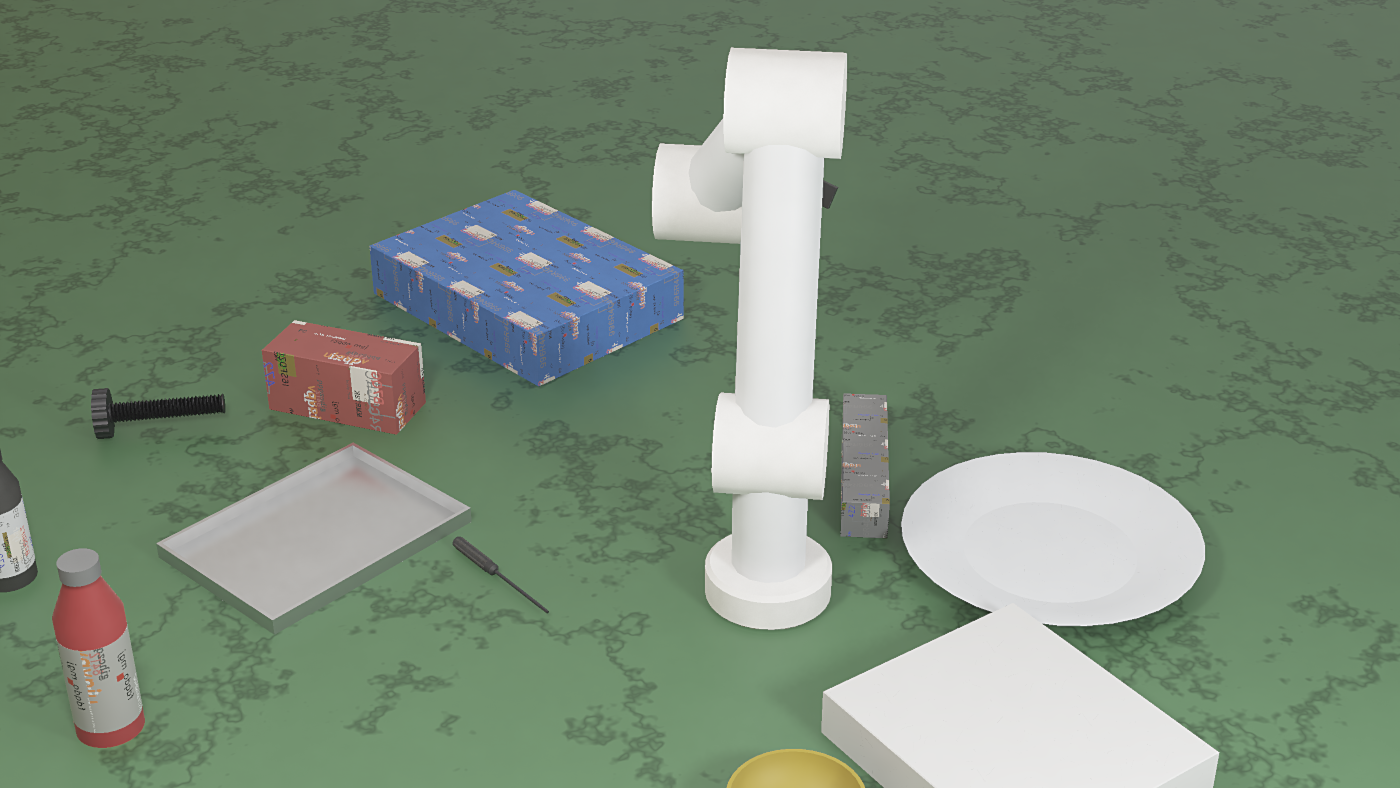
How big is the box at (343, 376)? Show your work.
Physical span ≈ 15.7 cm
Edge pixels: (263, 362), (424, 392)
Apparent span = √((424 - 263)² + (392 - 362)²) = 164 px
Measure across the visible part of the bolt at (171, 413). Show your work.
Physical span ≈ 11.6 cm
Edge pixels: (92, 413), (218, 413)
Apparent span = 218 - 92 = 126 px
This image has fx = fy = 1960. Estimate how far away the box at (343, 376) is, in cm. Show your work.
Distance = focal length × physical span / apparent span = 1960 × 15.7 / 164 = 187.6 cm
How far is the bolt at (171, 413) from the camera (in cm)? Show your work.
Distance = focal length × physical span / apparent span = 1960 × 11.6 / 126 = 180.4 cm
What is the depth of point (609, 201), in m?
2.334
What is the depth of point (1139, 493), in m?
1.772
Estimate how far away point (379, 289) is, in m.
2.121
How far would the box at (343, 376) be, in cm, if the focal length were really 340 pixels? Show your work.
Distance = focal length × physical span / apparent span = 340 × 15.7 / 164 = 32.5 cm
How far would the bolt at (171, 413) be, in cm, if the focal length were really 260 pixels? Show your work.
Distance = focal length × physical span / apparent span = 260 × 11.6 / 126 = 23.9 cm
